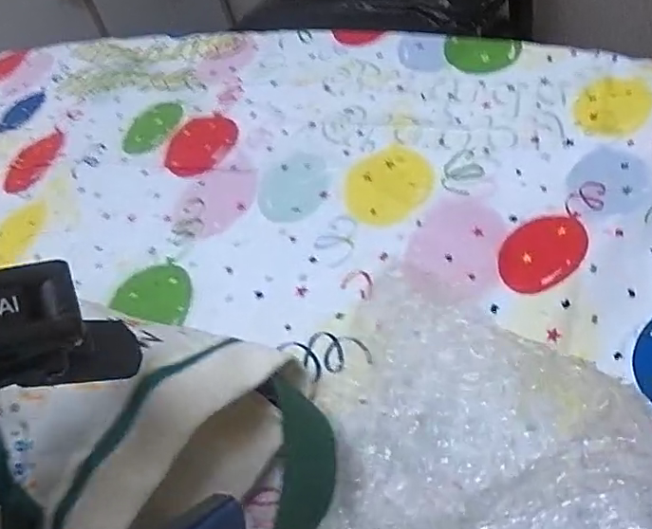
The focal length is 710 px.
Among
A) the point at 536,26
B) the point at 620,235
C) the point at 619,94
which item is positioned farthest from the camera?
the point at 536,26

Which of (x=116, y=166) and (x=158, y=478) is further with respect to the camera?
(x=116, y=166)

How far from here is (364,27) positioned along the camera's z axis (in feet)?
2.78

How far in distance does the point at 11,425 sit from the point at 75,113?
0.27 metres

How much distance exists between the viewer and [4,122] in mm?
468

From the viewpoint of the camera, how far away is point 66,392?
0.23m

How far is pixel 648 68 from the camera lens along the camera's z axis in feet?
1.08

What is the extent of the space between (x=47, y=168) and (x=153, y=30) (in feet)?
2.33

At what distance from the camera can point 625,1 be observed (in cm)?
96.6

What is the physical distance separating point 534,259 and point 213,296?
5.41 inches

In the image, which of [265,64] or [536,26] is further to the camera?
[536,26]

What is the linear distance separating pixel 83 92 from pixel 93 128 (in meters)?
0.05

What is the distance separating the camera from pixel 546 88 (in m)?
0.34

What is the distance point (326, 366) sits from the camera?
0.882ft

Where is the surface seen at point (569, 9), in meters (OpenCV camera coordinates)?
(0.365, -0.410, 1.016)

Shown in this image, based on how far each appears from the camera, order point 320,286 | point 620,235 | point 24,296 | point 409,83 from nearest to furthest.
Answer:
1. point 24,296
2. point 620,235
3. point 320,286
4. point 409,83

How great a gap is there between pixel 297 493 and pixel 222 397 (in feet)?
0.13

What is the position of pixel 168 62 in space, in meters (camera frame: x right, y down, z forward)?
(-0.106, -0.133, 0.446)

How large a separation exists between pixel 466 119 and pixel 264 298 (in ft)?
0.43

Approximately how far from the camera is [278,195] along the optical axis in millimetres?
335

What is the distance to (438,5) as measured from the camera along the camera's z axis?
84.9cm

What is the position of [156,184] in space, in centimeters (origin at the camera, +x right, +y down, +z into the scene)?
(-9.0, -4.3, 36.6)

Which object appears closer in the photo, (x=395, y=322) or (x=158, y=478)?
(x=158, y=478)
